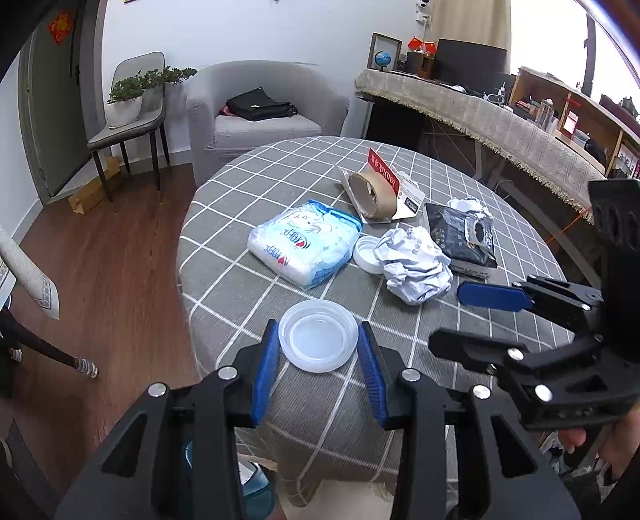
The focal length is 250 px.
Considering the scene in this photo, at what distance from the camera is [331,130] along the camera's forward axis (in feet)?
3.284

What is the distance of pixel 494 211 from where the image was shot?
0.300 meters

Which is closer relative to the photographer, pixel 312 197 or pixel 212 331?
pixel 212 331

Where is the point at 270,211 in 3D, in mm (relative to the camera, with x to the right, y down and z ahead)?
(-42, -47, 211)

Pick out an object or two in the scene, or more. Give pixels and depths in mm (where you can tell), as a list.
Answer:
- clear plastic lid [319,335]
- wooden floor [100,260]
- blue tissue pack [306,240]: 160 mm
- small white lid [366,254]: 176 mm
- potted plant [128,100]
- cloth-covered counter [500,120]: 610 mm

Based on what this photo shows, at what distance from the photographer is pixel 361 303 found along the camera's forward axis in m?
0.155

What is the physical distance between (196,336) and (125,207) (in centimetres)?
136.4

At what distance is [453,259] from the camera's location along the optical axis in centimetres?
17.4

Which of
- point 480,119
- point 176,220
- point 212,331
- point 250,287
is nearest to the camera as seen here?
point 212,331

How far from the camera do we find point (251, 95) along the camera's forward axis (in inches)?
42.24

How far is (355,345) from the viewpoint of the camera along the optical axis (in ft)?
0.415

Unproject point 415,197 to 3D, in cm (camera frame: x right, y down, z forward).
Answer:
(9.6, -6.6, 22.2)

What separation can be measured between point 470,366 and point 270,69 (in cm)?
156.9

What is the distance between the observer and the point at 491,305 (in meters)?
0.143

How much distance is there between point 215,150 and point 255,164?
0.765 meters

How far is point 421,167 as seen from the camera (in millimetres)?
362

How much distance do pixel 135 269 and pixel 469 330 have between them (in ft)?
3.357

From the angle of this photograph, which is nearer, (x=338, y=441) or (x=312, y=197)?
(x=338, y=441)
